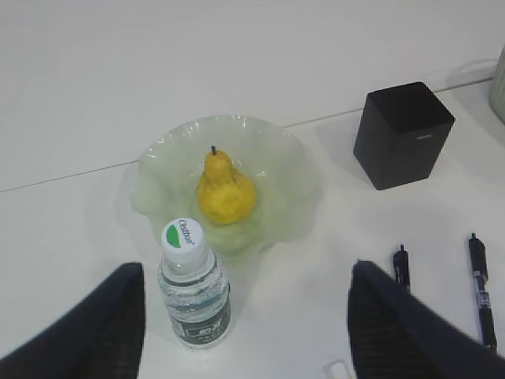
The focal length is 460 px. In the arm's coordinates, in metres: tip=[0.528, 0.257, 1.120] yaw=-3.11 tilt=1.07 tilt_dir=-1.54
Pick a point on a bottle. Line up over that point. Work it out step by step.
Bottle: at (193, 285)
Where the gripper would land: below the image
Gap right in the image ≈ -0.037 m
Gap up in the image ≈ 0.113 m
Image right, in the arm's axes = (cos(yaw), sin(yaw)) = (cos(-3.11), sin(-3.11)) = (-1.000, -0.032)
Image up, in the arm's axes = (-sin(yaw), cos(yaw)) = (0.032, -1.000)
Move = gap right × image right + gap up × image up = -0.037 × (-1.000, -0.032) + 0.113 × (0.032, -1.000) = (0.041, -0.112) m
Goal = tip + move = (0.528, 0.257) + (0.041, -0.112) = (0.569, 0.145) m
Length of the move = √(0.041² + (-0.112)²) = 0.119 m
Lined up before the move (within 0.02 m)? 0.119 ≥ 0.02, so no
